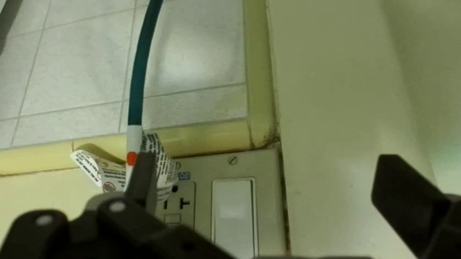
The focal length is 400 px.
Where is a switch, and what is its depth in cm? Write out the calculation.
Location: (233, 212)
Edges: (212, 220), (256, 219)
Size in the image = sqrt((256 - 212)^2 + (220 - 219)^2) = 44 px
Real size: about 3.1 cm
Distance from the camera = focal length * real size / size in the image = 400 * 3.1 / 44 = 28.2 cm
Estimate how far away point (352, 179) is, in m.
0.27
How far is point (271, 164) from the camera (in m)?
0.30
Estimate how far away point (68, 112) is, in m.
0.37
